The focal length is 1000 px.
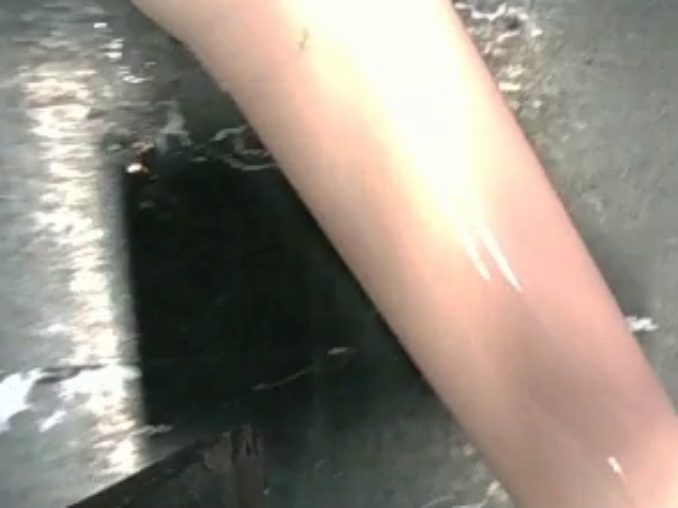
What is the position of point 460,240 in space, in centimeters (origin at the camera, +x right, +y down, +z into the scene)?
(1.7, -0.2, 14.0)

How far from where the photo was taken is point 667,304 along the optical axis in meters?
0.18

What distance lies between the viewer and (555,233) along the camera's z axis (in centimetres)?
14.6

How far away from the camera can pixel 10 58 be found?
0.17 m

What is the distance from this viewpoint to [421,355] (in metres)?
0.15

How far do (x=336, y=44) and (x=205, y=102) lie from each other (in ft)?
0.16

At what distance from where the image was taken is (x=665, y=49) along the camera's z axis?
176 millimetres

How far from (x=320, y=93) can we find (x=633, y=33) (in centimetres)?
7.0

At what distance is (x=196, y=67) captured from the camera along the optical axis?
0.17 m

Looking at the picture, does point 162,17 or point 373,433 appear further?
point 373,433

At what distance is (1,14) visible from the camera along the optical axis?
0.570 feet

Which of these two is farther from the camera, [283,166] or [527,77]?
[527,77]

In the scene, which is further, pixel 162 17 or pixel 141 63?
pixel 141 63

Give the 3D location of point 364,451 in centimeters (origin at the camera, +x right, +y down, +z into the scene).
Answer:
(0.5, 3.7, 18.9)

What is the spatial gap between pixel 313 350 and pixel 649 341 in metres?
0.06

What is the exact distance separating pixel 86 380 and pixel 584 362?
88 mm

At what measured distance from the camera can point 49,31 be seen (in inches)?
6.86

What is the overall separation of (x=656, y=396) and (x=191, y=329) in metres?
0.08

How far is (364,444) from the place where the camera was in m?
0.19

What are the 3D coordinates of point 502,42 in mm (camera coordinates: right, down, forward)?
(29, -37, 175)

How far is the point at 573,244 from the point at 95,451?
0.309ft
